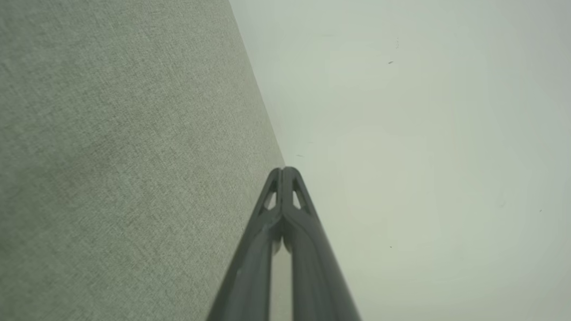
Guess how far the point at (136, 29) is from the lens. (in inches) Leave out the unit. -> 7.6
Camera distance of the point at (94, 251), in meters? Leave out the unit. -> 0.136
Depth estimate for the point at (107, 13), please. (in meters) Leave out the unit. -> 0.170
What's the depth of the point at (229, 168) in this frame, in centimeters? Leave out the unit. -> 28.6
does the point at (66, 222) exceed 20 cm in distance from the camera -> no
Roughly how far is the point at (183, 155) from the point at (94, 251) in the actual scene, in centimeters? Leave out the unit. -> 9.7
